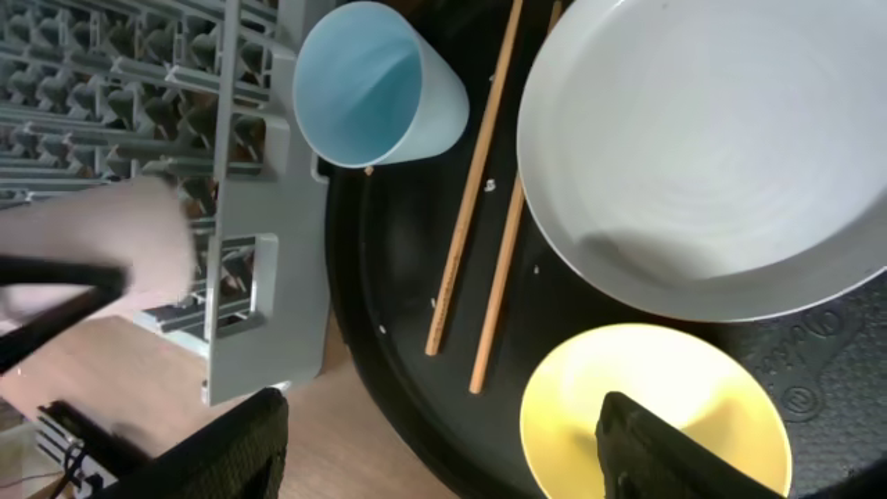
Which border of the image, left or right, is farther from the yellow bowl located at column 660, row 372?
left
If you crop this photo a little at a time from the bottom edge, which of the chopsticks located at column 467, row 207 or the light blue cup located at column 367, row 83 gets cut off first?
the chopsticks
